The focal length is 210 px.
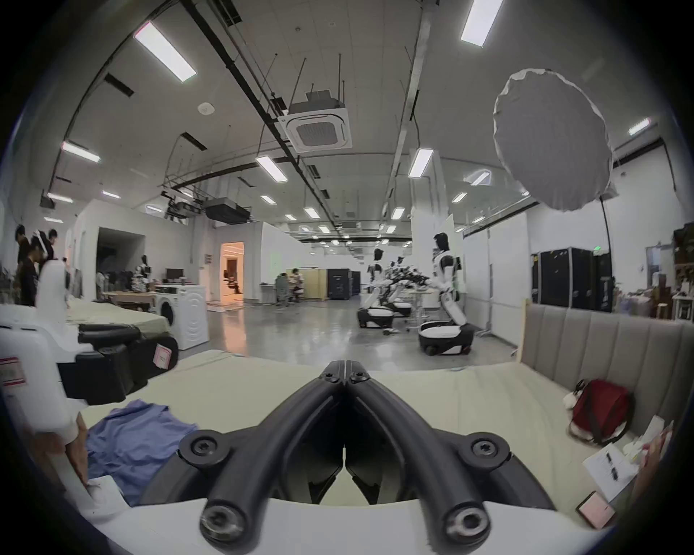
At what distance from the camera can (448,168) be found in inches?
241.75

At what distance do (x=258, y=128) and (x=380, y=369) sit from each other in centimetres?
637.8

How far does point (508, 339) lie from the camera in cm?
222.9

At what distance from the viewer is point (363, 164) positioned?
21.644ft

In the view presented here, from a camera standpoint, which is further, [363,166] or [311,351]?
[363,166]

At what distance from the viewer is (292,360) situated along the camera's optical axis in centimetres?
229.2

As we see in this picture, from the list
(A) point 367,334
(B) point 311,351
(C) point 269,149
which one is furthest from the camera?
(C) point 269,149

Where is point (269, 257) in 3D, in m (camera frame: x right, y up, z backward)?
(-2.924, 0.781, -7.351)

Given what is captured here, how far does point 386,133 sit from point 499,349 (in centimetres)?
589.2

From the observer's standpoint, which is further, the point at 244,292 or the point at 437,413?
the point at 244,292

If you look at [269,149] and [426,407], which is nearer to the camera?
[426,407]

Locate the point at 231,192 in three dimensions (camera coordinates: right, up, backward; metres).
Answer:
(-4.843, 3.592, -7.273)

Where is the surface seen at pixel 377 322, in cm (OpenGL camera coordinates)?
(56.6, -83.0, -372.2)

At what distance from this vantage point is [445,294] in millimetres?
2379

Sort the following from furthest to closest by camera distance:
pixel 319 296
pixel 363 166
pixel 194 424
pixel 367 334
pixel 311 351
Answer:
pixel 319 296, pixel 363 166, pixel 367 334, pixel 311 351, pixel 194 424

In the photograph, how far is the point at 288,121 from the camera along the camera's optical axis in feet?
7.866

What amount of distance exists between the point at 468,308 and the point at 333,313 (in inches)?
138.44

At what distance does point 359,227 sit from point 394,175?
335.2 cm

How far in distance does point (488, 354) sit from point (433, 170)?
18.887 ft

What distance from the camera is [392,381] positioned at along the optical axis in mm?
885

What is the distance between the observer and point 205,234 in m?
6.642

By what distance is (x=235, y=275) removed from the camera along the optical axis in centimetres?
739.8

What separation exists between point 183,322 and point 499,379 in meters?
3.129
